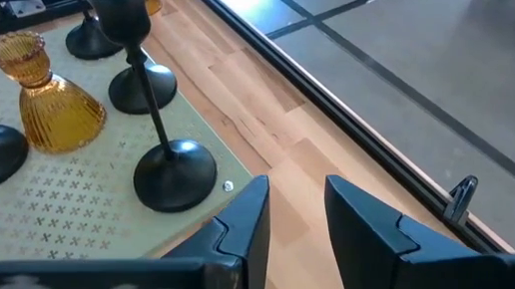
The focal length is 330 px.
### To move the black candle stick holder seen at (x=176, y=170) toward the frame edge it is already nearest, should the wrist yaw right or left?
right

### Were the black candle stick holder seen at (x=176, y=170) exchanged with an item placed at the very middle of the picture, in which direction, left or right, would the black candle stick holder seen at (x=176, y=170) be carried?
right

